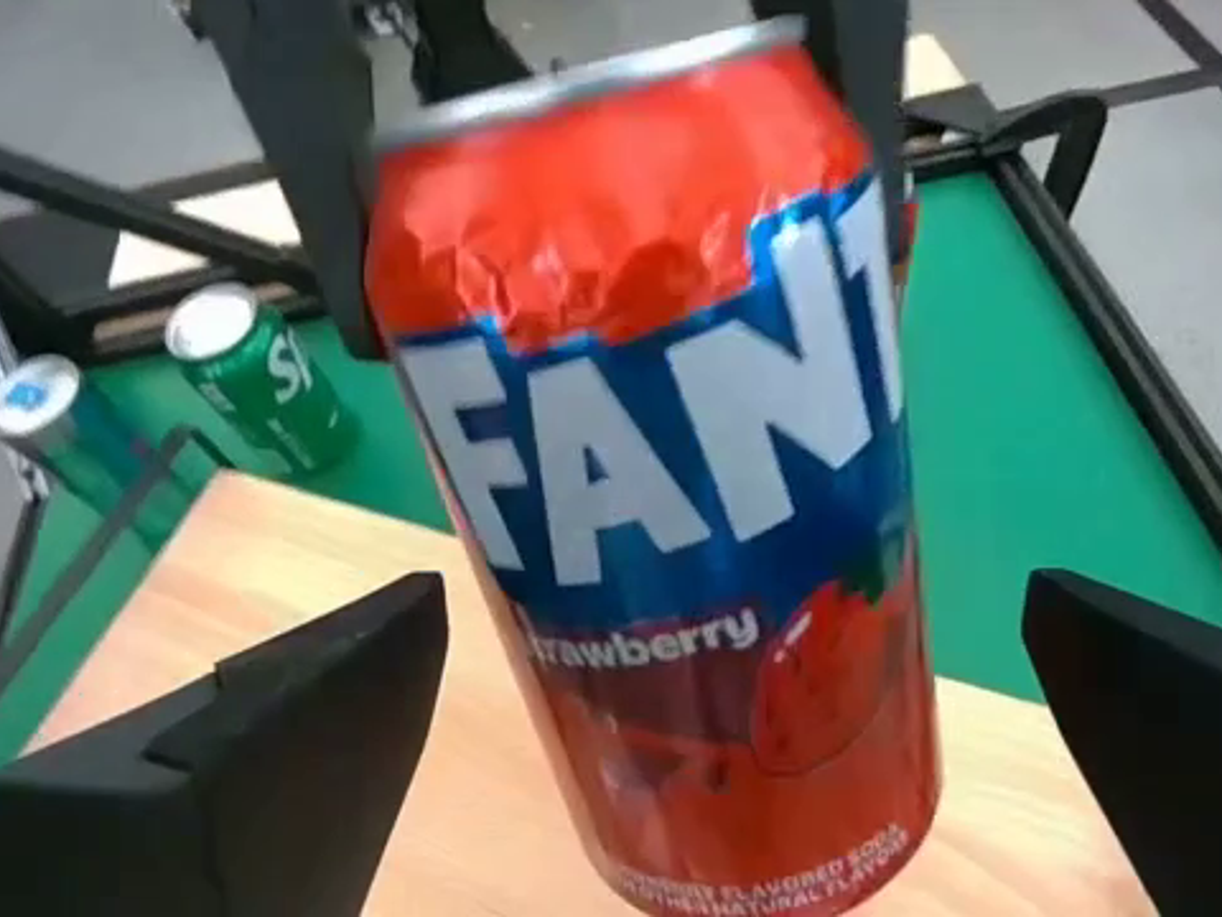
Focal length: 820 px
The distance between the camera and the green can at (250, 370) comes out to 0.467 m.
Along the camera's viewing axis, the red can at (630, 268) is 0.084 m out.
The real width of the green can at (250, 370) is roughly 0.059 m.
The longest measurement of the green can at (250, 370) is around 0.134 m.
